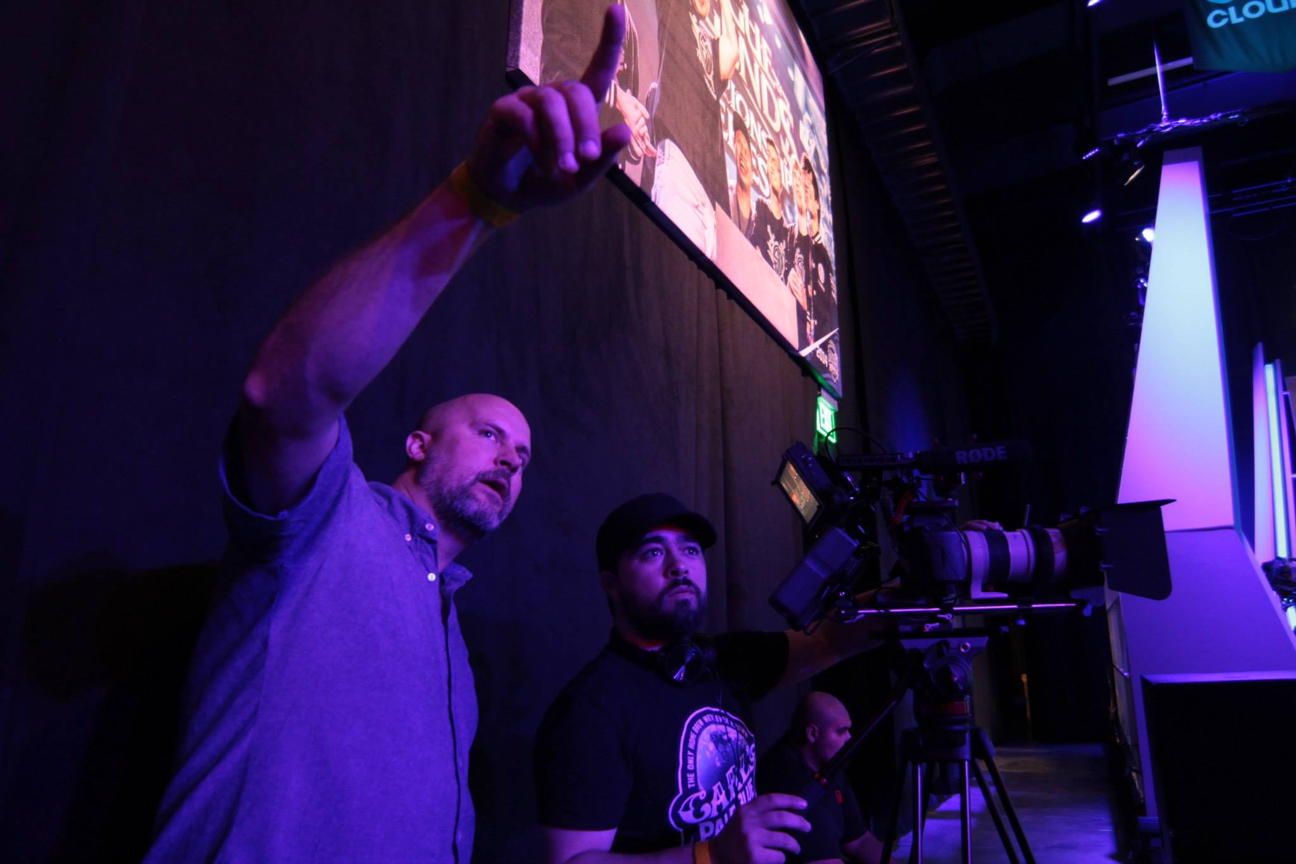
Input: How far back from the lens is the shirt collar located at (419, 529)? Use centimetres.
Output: 146.8 centimetres
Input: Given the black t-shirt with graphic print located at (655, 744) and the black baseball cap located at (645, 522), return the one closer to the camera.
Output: the black t-shirt with graphic print
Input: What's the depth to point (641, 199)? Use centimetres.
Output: 283.2 centimetres
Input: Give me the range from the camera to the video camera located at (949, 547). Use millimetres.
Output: 1671 millimetres
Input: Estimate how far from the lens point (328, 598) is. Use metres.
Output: 1.241 metres
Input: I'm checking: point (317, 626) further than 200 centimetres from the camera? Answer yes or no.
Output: no
